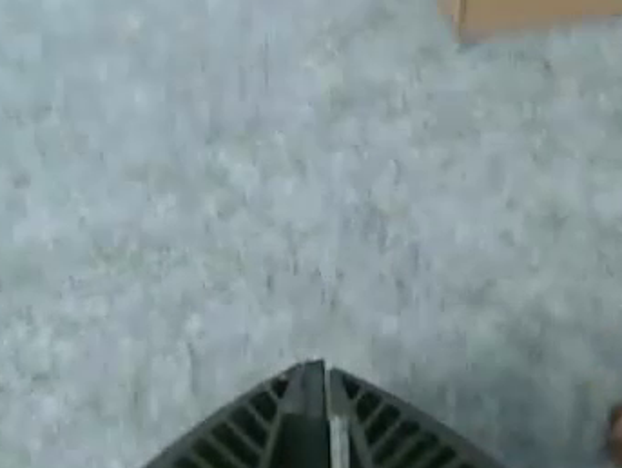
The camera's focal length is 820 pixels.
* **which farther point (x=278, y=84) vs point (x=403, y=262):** point (x=278, y=84)
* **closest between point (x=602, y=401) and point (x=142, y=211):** point (x=602, y=401)
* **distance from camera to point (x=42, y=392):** 0.212 m
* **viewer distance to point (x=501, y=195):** 0.243 m
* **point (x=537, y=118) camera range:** 0.262 m
